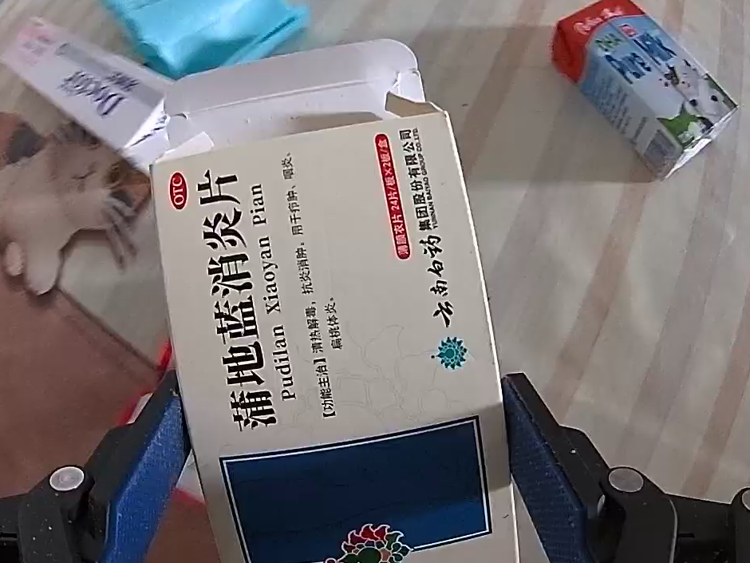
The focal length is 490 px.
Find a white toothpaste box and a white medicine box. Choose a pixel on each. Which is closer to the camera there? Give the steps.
White toothpaste box: pixel (86, 84), depth: about 25.7 cm
White medicine box: pixel (325, 283), depth: about 10.4 cm
Comparison: 10.4 < 25.7
Closer to the camera: white medicine box
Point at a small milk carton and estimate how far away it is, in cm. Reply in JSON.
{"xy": [645, 84], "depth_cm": 18.5}
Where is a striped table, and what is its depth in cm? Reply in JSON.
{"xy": [629, 307], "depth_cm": 18.9}
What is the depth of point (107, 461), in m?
0.078
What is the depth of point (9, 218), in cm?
28.7
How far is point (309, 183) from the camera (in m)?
0.107
